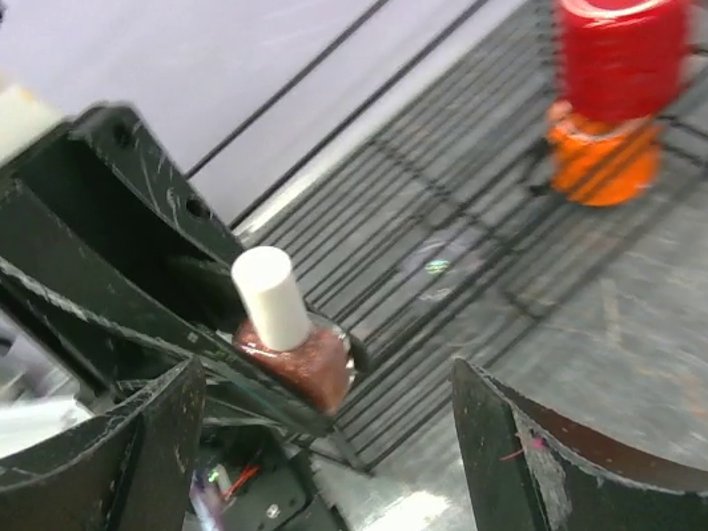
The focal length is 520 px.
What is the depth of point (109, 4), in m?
0.506
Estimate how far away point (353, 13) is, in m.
0.640
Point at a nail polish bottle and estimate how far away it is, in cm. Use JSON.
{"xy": [304, 352], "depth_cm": 16.3}
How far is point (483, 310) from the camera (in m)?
0.513
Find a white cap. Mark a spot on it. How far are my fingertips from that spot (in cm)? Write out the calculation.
Where the fingertips would meet: at (328, 373), depth ≈ 14.9 cm
White cap: at (262, 269), depth ≈ 14.3 cm
Ahead = object depth − fingertip depth = 14.3 − 14.9 = -0.6 cm
Right of the fingertips ≈ -1.8 cm
Down from the fingertips ≈ -2.9 cm
Straight-line distance = √(ahead² + right² + down²) = √((-0.6)² + (-1.8)² + (-2.9)²) = 3.5 cm
